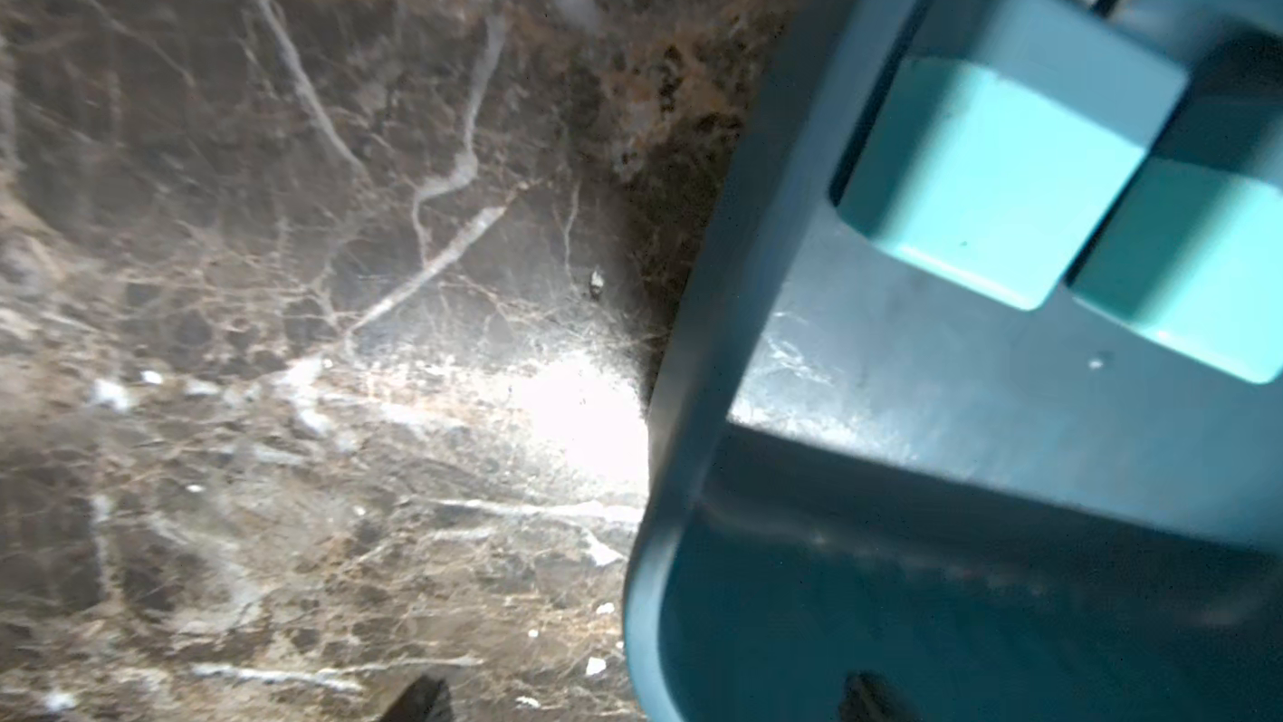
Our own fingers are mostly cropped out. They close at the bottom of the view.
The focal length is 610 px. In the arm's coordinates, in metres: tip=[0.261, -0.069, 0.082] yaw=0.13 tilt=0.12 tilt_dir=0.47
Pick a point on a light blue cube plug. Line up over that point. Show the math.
Light blue cube plug: pixel (1029, 102)
Going straight down, the gripper lands at: (639, 685)
Error right in the picture ≈ 0.070 m
Error up in the picture ≈ 0.079 m
Picture right, in the arm's axes = (cos(yaw), sin(yaw)) = (cos(0.13), sin(0.13)) = (0.992, 0.130)
Picture up, in the arm's axes = (-sin(yaw), cos(yaw)) = (-0.130, 0.992)
Move = error right × picture right + error up × picture up = 0.070 × (0.992, 0.130) + 0.079 × (-0.130, 0.992) = (0.059, 0.087) m
Goal = tip + move = (0.261, -0.069) + (0.059, 0.087) = (0.320, 0.018) m
Length of the move = √(0.059² + 0.087²) = 0.105 m
Already lined up (within 0.02 m)? 0.105 ≥ 0.02, so no
